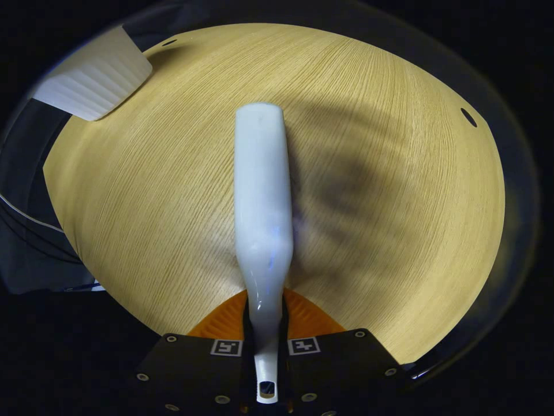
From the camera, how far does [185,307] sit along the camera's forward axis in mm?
144

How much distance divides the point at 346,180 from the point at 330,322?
0.117 m

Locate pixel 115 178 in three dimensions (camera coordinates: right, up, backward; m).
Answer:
(-0.171, 0.042, -0.147)

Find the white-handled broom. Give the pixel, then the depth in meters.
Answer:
(263, 197), 0.094 meters

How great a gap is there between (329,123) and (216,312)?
0.183 metres

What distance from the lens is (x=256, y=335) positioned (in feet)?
0.284

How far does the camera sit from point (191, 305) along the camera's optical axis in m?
0.143

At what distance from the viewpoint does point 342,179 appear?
0.147m

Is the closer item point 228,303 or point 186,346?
point 186,346

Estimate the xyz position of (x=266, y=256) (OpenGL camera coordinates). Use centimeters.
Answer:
(-0.5, -2.7, -9.1)

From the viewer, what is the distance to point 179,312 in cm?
14.3

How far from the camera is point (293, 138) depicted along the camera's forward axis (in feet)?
0.489

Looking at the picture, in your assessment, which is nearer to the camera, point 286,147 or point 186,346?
point 186,346

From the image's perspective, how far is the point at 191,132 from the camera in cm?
15.2

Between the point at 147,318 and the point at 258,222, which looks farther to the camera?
the point at 147,318

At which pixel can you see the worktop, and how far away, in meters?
[384, 190], 0.147 meters

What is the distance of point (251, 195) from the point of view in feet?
0.310

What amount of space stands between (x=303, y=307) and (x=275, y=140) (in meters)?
0.110

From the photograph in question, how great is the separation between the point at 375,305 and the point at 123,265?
266 mm
